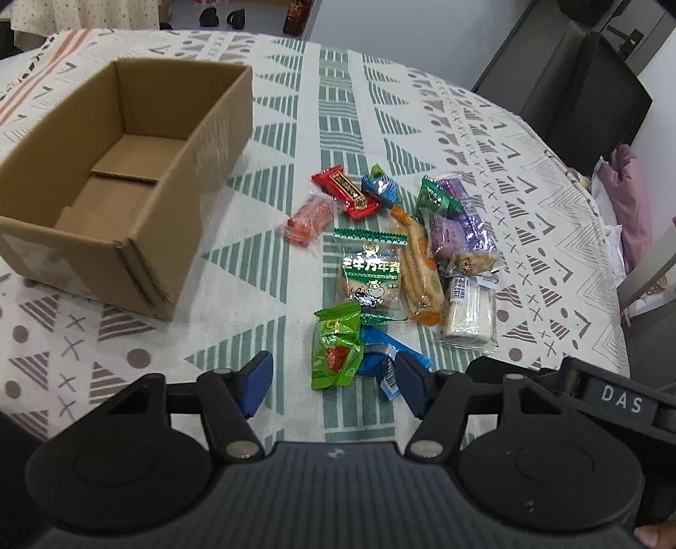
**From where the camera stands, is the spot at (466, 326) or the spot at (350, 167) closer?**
The spot at (466, 326)

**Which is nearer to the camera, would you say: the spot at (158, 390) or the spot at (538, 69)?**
The spot at (158, 390)

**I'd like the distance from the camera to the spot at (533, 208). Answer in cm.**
About 41.7 cm

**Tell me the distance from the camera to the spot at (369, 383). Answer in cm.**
About 22.9 cm

